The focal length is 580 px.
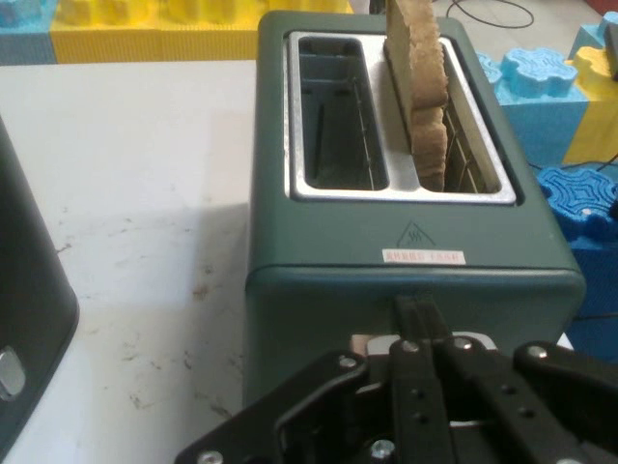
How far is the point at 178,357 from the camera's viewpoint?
35.6 centimetres

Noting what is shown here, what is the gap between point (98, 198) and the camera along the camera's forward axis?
45.1 cm

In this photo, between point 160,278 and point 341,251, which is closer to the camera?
point 341,251

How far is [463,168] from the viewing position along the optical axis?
284 mm

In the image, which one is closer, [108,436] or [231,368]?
[108,436]

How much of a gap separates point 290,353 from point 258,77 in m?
0.15

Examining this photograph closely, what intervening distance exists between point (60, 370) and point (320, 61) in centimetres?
23.4

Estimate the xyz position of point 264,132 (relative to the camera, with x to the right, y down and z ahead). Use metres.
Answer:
(-0.020, -0.044, 0.260)

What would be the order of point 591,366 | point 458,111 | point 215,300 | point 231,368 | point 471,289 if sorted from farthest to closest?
point 215,300 > point 231,368 > point 458,111 > point 471,289 > point 591,366

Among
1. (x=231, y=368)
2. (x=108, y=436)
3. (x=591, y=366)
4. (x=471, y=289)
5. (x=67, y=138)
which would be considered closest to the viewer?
(x=591, y=366)

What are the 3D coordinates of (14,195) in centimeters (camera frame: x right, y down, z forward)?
(-14.2, -1.7, 28.5)

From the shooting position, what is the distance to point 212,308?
38.3 cm

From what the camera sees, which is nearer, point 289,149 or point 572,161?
point 289,149

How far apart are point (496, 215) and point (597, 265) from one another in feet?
2.23

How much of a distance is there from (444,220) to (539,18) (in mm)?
2180

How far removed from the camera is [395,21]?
10.89 inches

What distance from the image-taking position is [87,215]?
1.435ft

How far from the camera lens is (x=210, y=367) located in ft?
1.16

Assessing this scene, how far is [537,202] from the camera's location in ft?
0.78

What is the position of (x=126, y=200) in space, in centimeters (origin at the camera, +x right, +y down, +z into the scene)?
(-14.1, -2.4, 45.1)

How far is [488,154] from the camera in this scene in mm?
258

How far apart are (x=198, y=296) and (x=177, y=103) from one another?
23.3 cm

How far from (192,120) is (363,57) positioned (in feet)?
0.85
